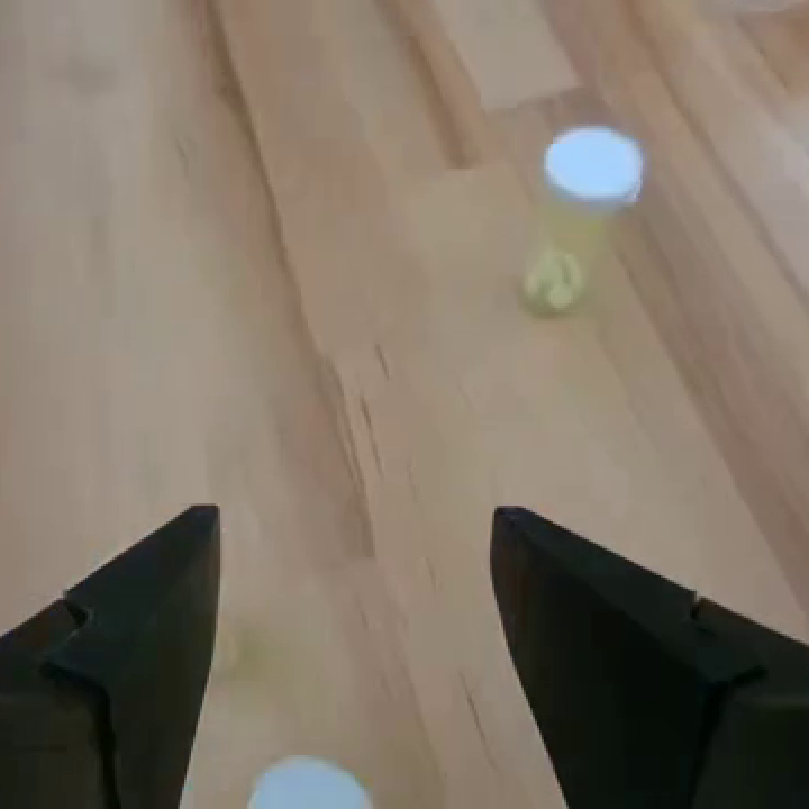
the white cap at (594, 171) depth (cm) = 20.1
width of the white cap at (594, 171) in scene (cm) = 2.7
